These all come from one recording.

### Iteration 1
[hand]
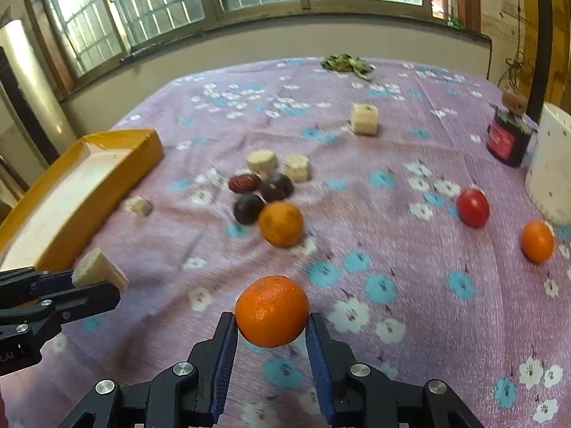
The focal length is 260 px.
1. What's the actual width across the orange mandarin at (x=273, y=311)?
33 mm

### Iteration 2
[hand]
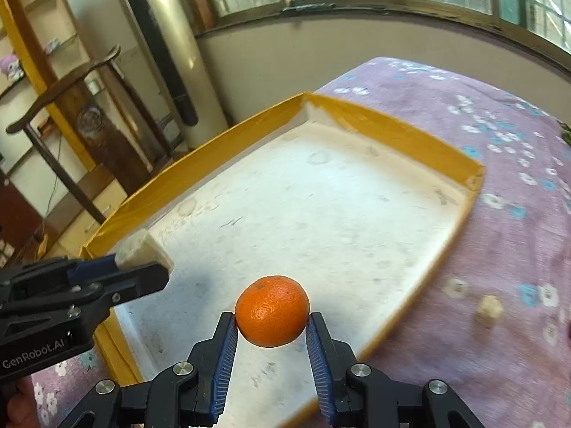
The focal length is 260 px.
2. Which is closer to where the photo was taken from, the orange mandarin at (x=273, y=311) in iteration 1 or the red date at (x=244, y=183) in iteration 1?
the orange mandarin
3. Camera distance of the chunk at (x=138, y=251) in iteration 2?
143 mm
